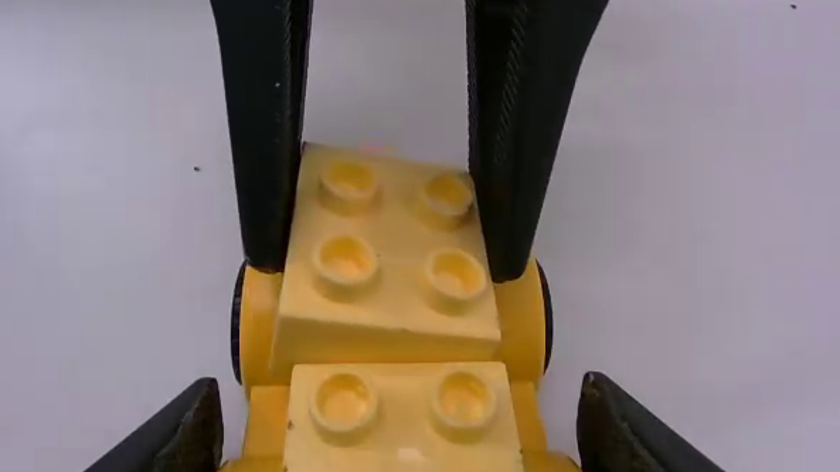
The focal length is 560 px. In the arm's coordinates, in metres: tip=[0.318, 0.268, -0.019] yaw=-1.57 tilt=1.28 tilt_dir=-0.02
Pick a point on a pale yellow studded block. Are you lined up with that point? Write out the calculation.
Pale yellow studded block: at (387, 282)
Spot straight below the gripper: (403, 408)
Gap right in the picture ≈ -0.003 m
Gap up in the picture ≈ 0.009 m
Picture right, in the arm's axes = (cos(yaw), sin(yaw)) = (cos(-1.57), sin(-1.57)) = (0.001, -1.000)
Picture up, in the arm's axes = (-sin(yaw), cos(yaw)) = (1.000, 0.001)
Move = gap right × picture right + gap up × picture up = -0.003 × (0.001, -1.000) + 0.009 × (1.000, 0.001) = (0.009, 0.003) m
New position = tip + move = (0.318, 0.268) + (0.009, 0.003) = (0.327, 0.271) m
Distance to move = √(0.009² + 0.003²) = 0.009 m
Lined up (within 0.02 m)? 0.009 < 0.02, so yes
